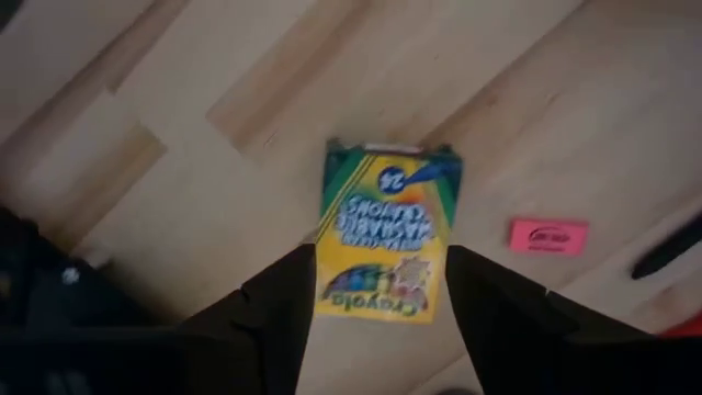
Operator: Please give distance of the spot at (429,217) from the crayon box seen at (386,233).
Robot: 2.5 cm
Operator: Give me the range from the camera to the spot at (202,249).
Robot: 22.5 cm
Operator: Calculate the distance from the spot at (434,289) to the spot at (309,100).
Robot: 12.9 cm
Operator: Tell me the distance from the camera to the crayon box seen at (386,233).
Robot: 19.5 cm
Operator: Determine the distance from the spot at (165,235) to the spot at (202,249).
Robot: 2.4 cm
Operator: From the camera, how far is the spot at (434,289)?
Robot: 20.4 cm
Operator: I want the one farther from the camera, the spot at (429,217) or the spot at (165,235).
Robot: the spot at (165,235)
